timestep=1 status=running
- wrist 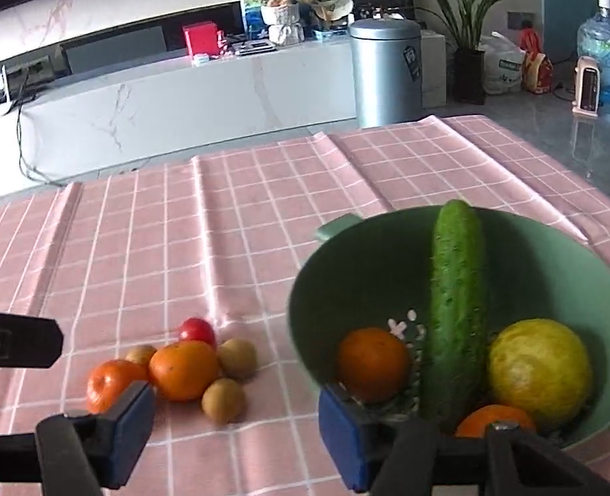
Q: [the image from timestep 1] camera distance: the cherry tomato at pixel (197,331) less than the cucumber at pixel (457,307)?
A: No
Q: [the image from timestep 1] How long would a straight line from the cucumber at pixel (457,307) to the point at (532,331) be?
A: Around 4.6 centimeters, point to point.
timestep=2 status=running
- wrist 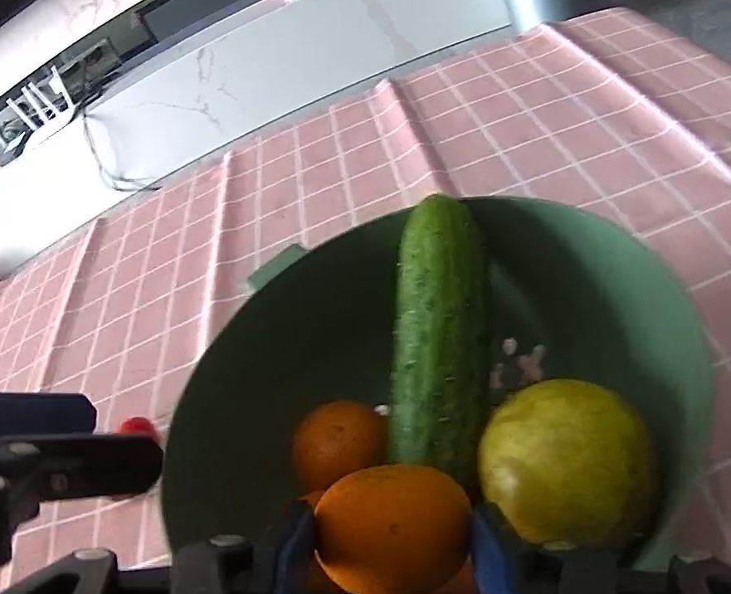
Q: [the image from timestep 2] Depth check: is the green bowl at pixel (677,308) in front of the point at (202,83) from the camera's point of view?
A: Yes
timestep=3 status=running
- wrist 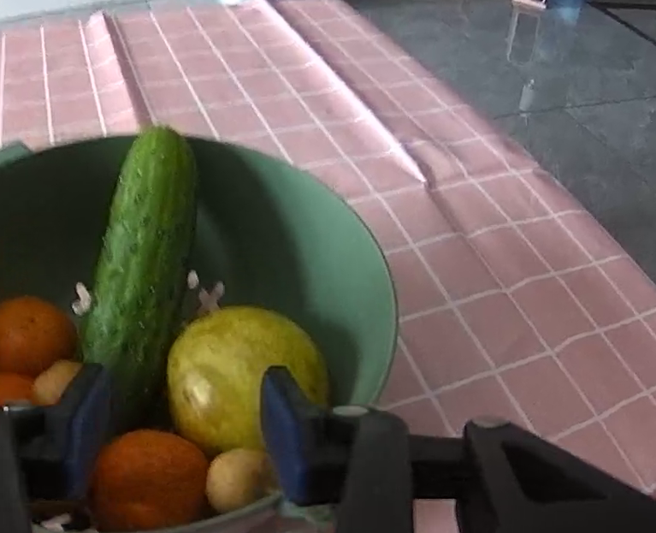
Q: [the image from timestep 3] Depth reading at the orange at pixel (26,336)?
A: Maybe 24.5 centimeters.
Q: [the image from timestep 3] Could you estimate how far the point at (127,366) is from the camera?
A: Roughly 23.7 centimeters.
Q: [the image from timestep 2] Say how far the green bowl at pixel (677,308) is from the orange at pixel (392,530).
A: I get 12.2 centimeters.
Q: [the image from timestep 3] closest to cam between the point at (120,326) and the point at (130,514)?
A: The nearer one is the point at (130,514).
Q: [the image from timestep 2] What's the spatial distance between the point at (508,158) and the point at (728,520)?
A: About 29.3 centimeters, straight-line.
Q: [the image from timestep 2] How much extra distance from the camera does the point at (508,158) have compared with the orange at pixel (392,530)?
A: Something like 29.5 centimeters.
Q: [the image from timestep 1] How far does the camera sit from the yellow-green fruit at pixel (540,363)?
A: That's 23.6 centimeters.
